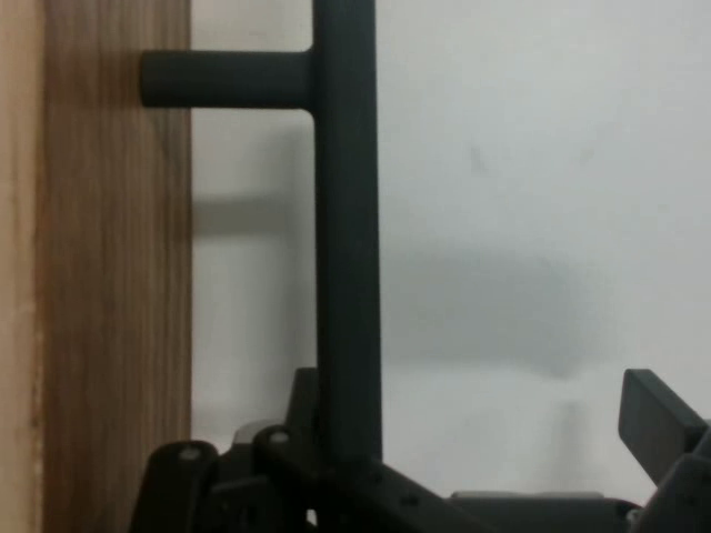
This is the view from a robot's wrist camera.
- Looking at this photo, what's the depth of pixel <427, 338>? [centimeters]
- 23.1 centimeters
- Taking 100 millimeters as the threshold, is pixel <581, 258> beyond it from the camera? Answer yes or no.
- Yes
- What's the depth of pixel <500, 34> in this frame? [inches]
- 9.0 inches
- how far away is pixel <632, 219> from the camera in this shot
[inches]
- 9.1 inches
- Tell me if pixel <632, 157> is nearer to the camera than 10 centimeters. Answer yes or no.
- No
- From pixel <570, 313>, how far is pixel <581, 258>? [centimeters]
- 1.9 centimeters
